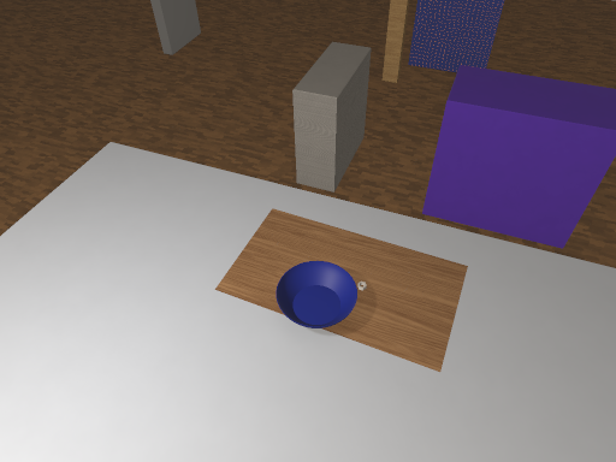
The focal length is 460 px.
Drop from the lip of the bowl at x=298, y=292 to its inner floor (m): 0.042
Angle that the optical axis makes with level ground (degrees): 46
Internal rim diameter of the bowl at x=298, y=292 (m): 0.156
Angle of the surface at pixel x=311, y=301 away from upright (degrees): 90
